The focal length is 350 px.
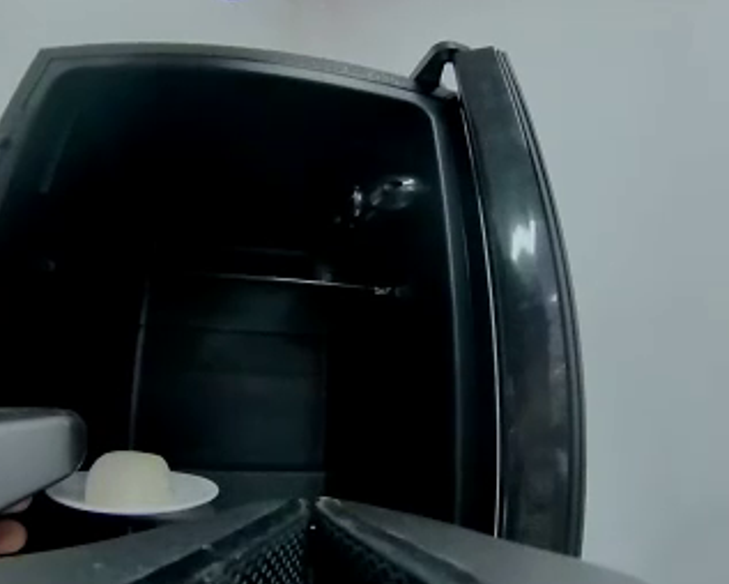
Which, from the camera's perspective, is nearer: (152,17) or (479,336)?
(479,336)

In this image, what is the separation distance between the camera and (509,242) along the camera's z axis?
0.740 feet

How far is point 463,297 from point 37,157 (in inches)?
13.87

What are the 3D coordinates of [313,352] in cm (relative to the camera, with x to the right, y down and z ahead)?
(-7.5, 9.2, 51.2)

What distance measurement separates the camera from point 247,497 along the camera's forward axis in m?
0.419

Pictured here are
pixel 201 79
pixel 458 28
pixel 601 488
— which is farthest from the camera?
pixel 458 28

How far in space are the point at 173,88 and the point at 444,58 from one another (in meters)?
0.248

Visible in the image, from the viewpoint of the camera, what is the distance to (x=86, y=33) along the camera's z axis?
592 mm

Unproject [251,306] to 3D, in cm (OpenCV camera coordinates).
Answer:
(-16.8, 2.1, 49.8)

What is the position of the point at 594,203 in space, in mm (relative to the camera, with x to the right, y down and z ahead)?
(602, -236, 843)

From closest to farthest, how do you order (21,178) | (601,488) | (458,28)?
1. (21,178)
2. (601,488)
3. (458,28)

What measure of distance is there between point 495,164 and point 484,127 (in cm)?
3.5

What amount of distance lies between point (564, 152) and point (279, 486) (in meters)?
1.058

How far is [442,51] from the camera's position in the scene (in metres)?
0.299

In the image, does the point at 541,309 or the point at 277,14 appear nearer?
the point at 541,309

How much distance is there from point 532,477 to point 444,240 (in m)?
0.170

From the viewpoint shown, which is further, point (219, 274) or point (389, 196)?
point (219, 274)

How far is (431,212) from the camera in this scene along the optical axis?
282 mm

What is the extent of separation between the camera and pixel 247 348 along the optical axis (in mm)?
483

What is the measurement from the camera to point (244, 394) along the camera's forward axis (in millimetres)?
463

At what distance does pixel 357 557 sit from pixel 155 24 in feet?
4.373

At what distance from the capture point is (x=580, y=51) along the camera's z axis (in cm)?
93.7

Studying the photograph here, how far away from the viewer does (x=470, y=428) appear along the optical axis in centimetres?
21.9
